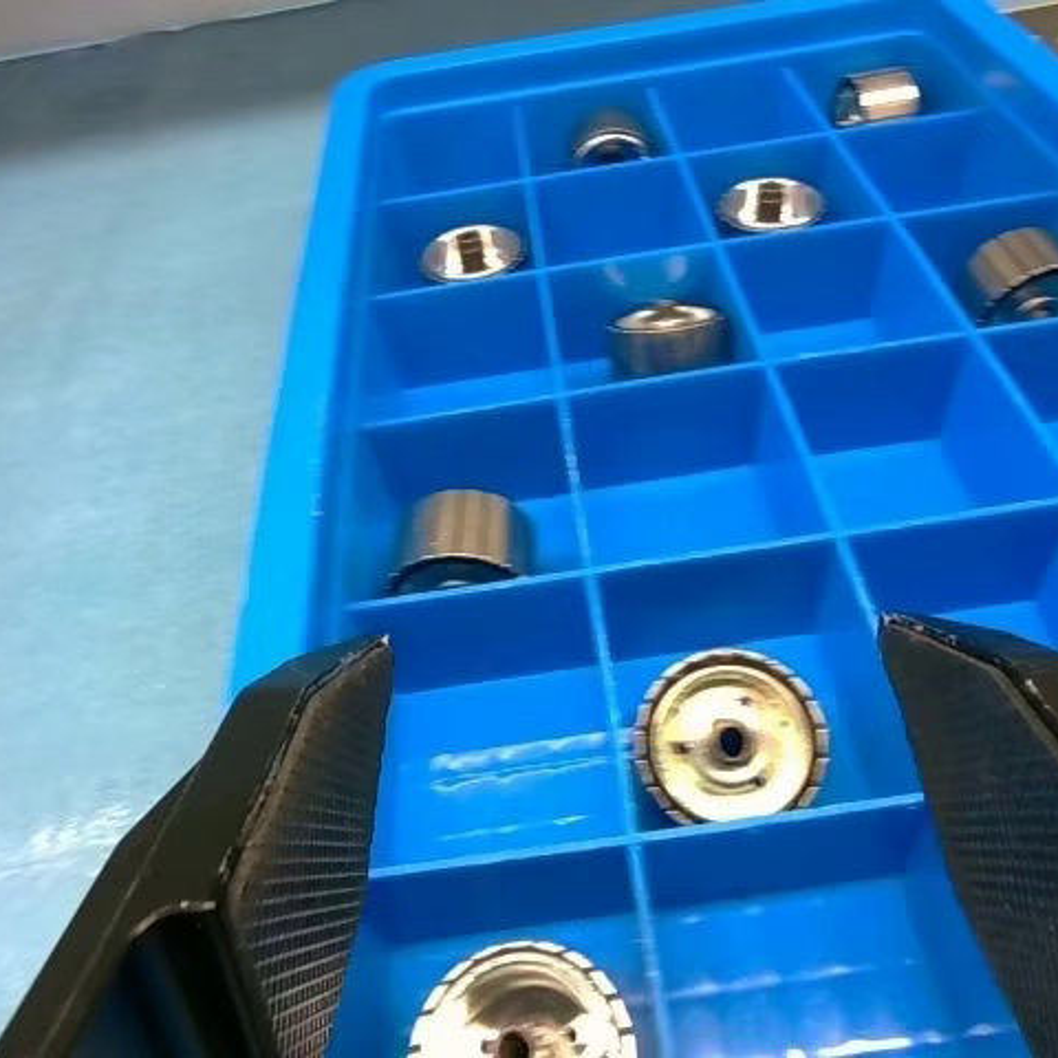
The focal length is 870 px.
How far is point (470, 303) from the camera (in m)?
0.257
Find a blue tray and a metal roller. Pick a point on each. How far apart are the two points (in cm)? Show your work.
Blue tray: at (1045, 483), depth ≈ 18.7 cm
Metal roller: at (468, 538), depth ≈ 19.1 cm
Offset in the image plane ≈ 12.6 cm
Depth offset = 19.1 − 18.7 = 0.4 cm
Total distance = √(offset in the image plane² + depth offset²) = √(12.6² + 0.4²) = 12.6 cm
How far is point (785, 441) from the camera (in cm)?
20.6
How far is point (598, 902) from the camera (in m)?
0.159
